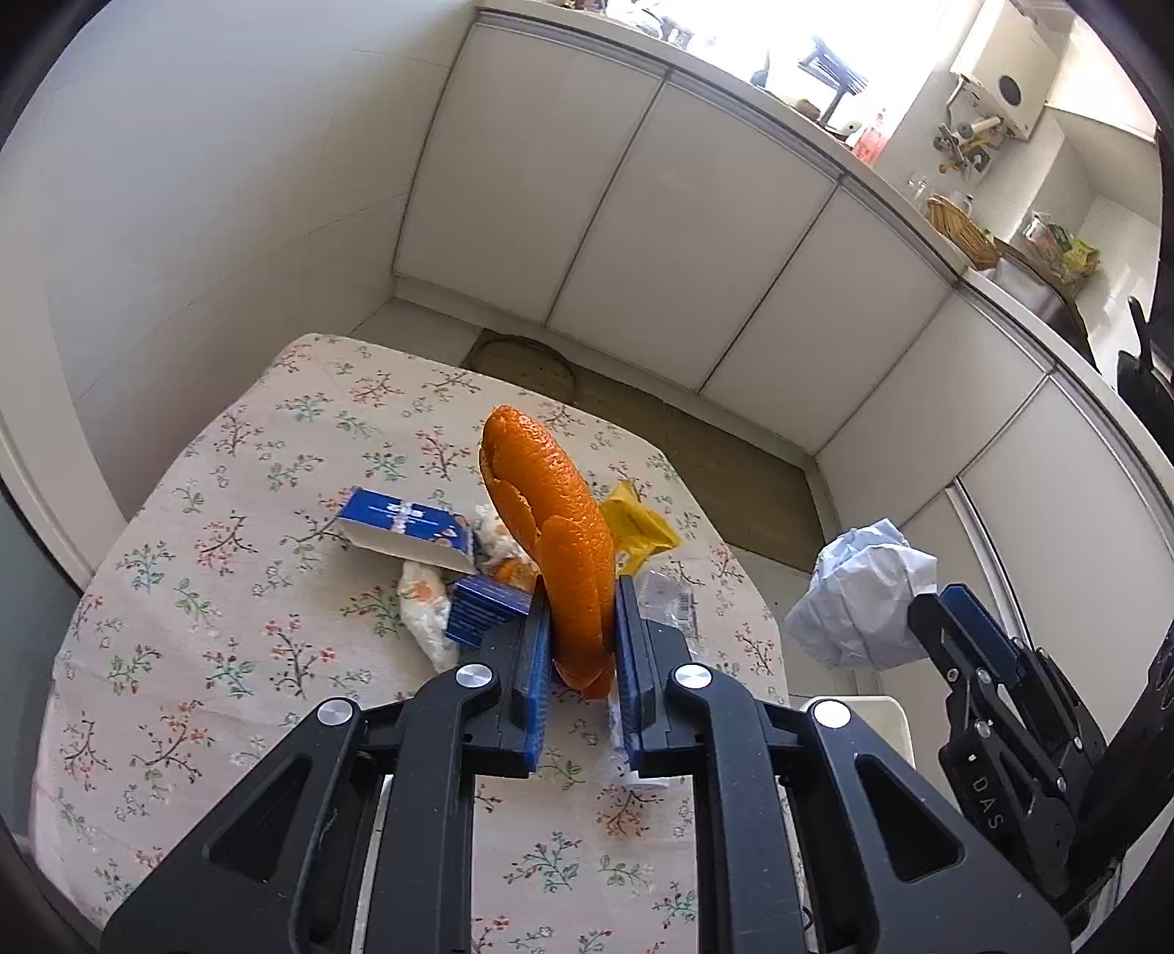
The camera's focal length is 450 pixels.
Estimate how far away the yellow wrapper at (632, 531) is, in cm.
38.6
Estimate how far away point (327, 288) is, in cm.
67.0
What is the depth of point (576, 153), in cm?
71.3
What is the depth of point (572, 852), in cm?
22.8
